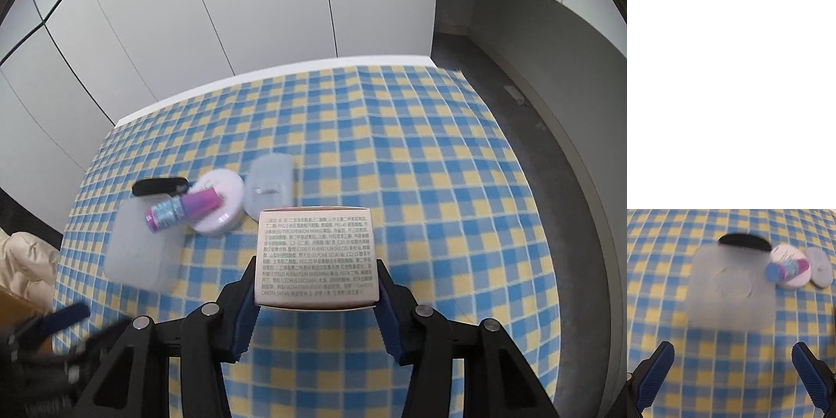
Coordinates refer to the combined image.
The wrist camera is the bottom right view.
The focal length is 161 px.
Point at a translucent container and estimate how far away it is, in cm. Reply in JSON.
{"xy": [731, 291], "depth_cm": 14.1}
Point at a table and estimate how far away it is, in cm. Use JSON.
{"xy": [629, 254], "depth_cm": 16.2}
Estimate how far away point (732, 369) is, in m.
0.142
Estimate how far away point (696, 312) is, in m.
0.143
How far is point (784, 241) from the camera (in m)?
0.201
